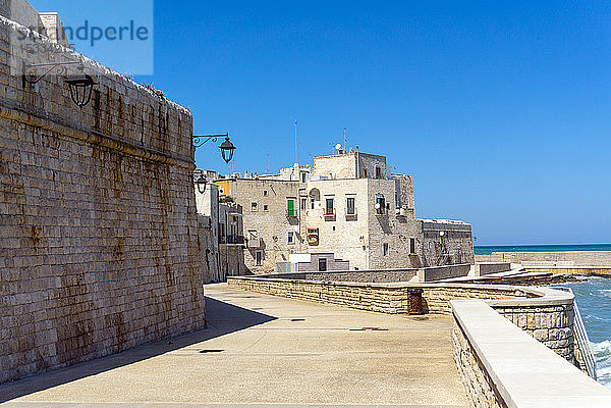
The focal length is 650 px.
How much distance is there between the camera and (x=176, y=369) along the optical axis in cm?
1123

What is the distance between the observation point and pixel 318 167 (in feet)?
192

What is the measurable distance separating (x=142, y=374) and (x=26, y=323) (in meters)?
2.08

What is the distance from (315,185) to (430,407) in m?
47.6

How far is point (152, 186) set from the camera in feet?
53.2

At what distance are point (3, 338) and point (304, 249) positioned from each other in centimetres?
4507

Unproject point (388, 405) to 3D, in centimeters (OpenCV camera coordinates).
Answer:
(102, 248, 802)

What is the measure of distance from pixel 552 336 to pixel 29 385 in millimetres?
8364

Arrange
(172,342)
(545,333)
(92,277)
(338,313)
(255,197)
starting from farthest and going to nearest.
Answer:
(255,197) → (338,313) → (172,342) → (92,277) → (545,333)

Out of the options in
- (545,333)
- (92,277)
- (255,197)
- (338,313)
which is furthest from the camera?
(255,197)

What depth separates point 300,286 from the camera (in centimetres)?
2664

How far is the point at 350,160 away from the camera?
56.5m

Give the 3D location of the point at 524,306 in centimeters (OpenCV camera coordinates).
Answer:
(363, 169, 1073)

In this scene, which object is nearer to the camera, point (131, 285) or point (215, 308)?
point (131, 285)

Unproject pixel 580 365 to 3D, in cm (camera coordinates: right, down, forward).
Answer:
(535, 314, 1262)

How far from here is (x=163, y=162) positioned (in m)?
16.9

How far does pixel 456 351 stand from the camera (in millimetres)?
10141

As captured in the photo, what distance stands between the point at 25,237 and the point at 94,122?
346cm

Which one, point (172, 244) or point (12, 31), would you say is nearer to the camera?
point (12, 31)

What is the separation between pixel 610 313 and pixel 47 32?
33809 millimetres

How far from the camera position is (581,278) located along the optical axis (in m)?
58.9

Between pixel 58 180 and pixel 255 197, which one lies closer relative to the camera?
pixel 58 180

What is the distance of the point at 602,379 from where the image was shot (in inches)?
756
